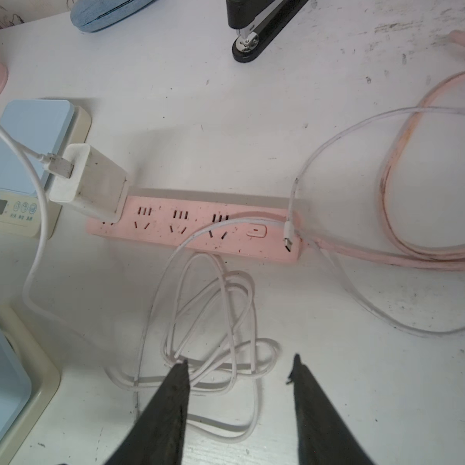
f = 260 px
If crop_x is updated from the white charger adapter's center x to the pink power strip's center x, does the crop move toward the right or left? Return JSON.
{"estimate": "right"}
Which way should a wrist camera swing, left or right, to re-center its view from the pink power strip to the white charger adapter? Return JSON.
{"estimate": "left"}
